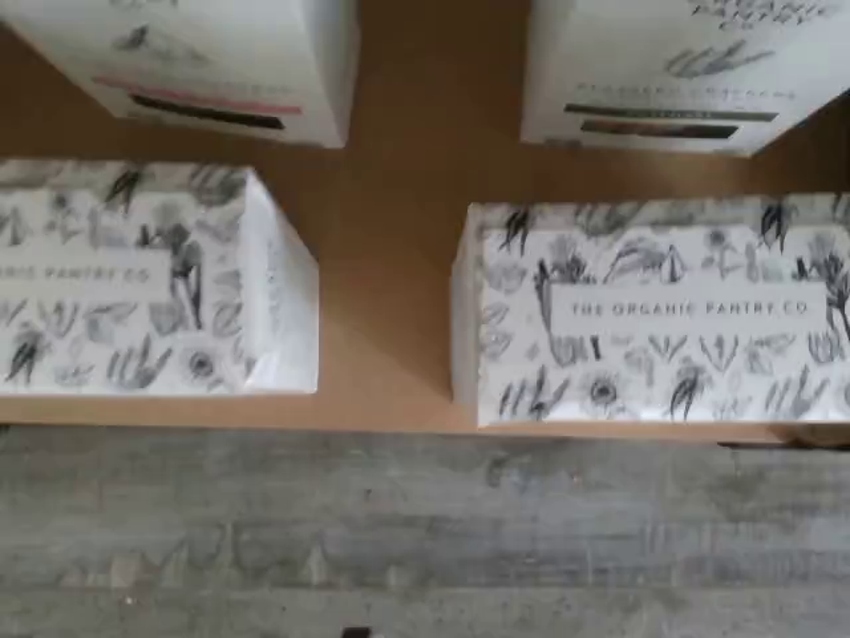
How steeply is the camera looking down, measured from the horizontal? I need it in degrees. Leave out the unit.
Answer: 86
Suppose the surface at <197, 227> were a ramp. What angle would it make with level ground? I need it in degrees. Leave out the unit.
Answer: 1
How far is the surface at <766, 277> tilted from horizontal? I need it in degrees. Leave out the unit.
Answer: 2
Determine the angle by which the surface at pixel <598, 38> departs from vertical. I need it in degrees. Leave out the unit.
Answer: 1
